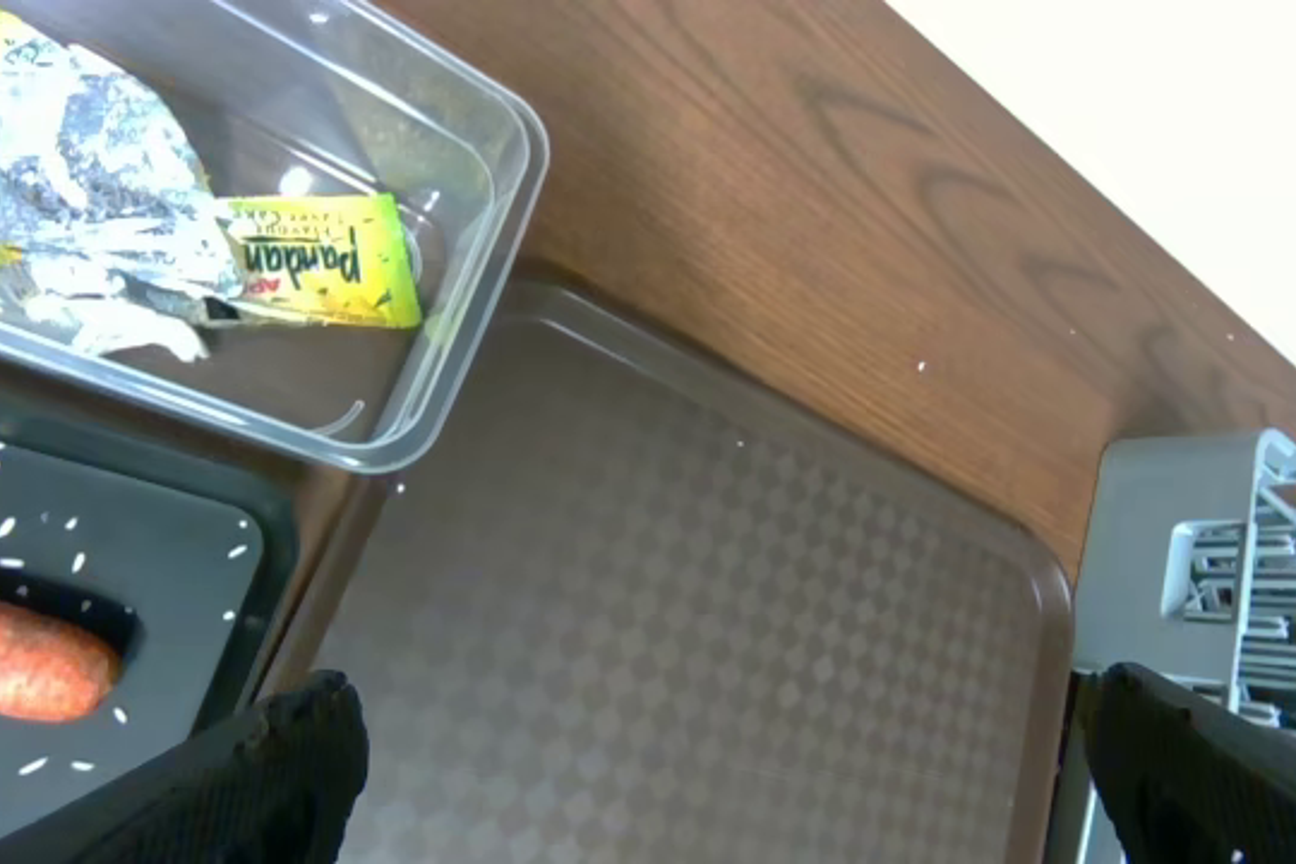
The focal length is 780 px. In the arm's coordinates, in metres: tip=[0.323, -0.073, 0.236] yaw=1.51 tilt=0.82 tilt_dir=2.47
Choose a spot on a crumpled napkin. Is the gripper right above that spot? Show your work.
Crumpled napkin: at (66, 166)
Going straight down, the gripper lands at: (382, 615)
Offset right in the image ≈ -0.109 m
Offset up in the image ≈ 0.138 m
Image right, in the arm's axes = (cos(yaw), sin(yaw)) = (cos(1.51), sin(1.51)) = (0.061, 0.998)
Image up, in the arm's axes = (-sin(yaw), cos(yaw)) = (-0.998, 0.061)
Move = offset right × image right + offset up × image up = -0.109 × (0.061, 0.998) + 0.138 × (-0.998, 0.061) = (-0.144, -0.100) m
Target = tip + move = (0.323, -0.073) + (-0.144, -0.100) = (0.179, -0.173) m
Length of the move = √((-0.144)² + (-0.100)²) = 0.175 m
Lined up (within 0.02 m)? 0.175 ≥ 0.02, so no
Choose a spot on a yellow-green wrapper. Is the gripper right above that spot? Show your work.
Yellow-green wrapper: at (318, 255)
Going straight down, the gripper lands at: (382, 615)
Offset right in the image ≈ -0.036 m
Offset up in the image ≈ 0.135 m
Image right, in the arm's axes = (cos(yaw), sin(yaw)) = (cos(1.51), sin(1.51)) = (0.061, 0.998)
Image up, in the arm's axes = (-sin(yaw), cos(yaw)) = (-0.998, 0.061)
Move = offset right × image right + offset up × image up = -0.036 × (0.061, 0.998) + 0.135 × (-0.998, 0.061) = (-0.137, -0.028) m
Target = tip + move = (0.323, -0.073) + (-0.137, -0.028) = (0.186, -0.101) m
Length of the move = √((-0.137)² + (-0.028)²) = 0.140 m
Lined up (within 0.02 m)? 0.140 ≥ 0.02, so no
